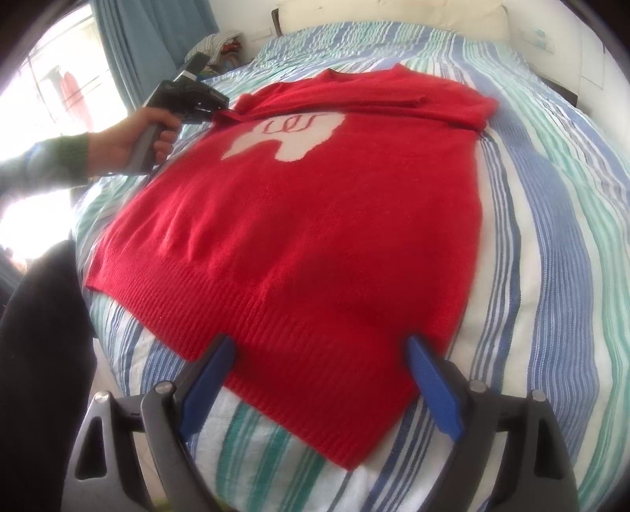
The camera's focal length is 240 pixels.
pixel x=298, y=421 or pixel x=138, y=226 farther away: Pixel x=138, y=226
pixel x=353, y=202 depth estimate: 13.5 centimeters
estimated depth of pixel x=162, y=113: 21.5 centimeters
